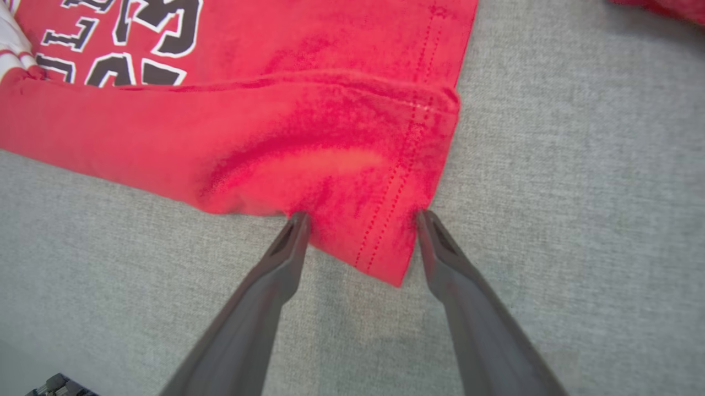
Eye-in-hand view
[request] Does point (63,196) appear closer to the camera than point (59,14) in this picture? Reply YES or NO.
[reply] YES
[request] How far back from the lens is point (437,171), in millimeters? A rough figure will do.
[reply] 110 millimeters
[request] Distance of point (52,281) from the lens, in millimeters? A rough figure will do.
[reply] 159 millimeters
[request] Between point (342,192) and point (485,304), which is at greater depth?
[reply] Point (342,192)
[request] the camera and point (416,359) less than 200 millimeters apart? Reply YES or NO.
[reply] YES
